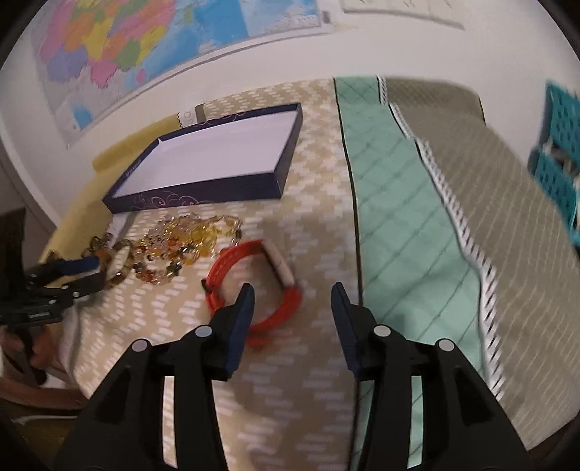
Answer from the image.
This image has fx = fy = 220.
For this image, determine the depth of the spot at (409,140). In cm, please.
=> Estimated at 22.1cm.
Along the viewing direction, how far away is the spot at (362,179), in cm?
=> Depth: 20.2cm.
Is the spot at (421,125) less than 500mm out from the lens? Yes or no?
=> yes
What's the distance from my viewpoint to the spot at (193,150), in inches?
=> 12.9in or so.
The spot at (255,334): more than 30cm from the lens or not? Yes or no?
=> no
